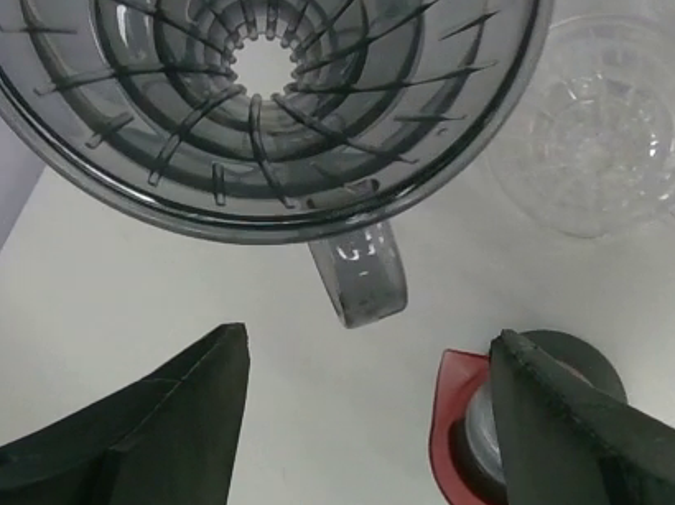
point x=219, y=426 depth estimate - 12.2 centimetres
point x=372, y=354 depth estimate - 41.7 centimetres
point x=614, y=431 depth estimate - 8.5 centimetres
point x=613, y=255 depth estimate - 36.4 centimetres
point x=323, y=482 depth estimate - 42.4 centimetres
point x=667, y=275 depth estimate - 35.2 centimetres
